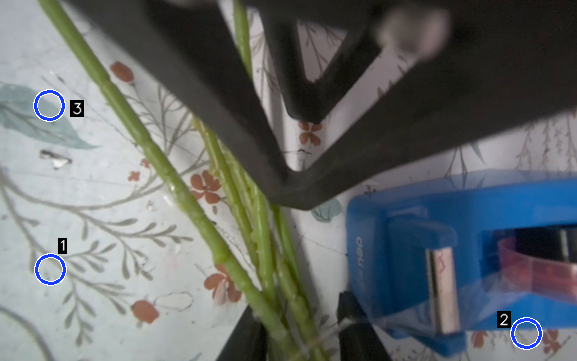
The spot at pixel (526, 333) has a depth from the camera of 0.135 meters.
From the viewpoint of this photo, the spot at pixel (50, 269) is 0.087 meters away.
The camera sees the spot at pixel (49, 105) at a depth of 0.087 meters.
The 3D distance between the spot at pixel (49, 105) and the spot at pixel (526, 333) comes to 0.256 meters.
